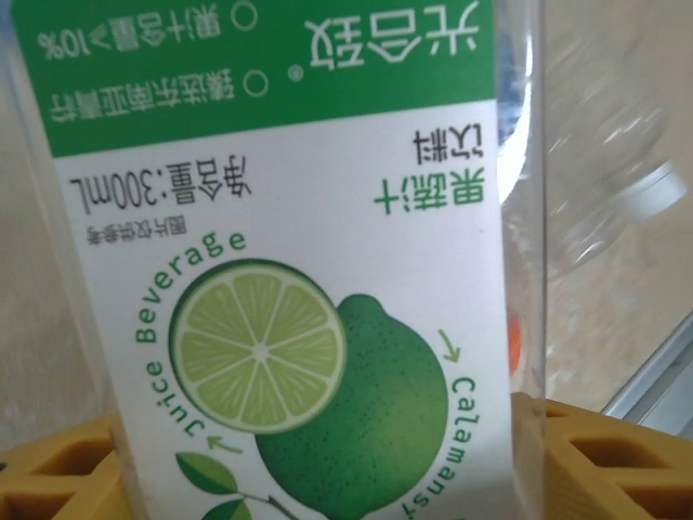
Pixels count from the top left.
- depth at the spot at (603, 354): 24.7 cm
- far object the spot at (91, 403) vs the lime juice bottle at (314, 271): the spot at (91, 403)
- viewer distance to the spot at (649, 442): 6.6 cm
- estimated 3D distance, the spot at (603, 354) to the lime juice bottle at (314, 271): 25.8 cm
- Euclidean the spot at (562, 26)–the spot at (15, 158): 29.6 cm
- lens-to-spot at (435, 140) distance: 4.8 cm
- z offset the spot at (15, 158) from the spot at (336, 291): 16.2 cm
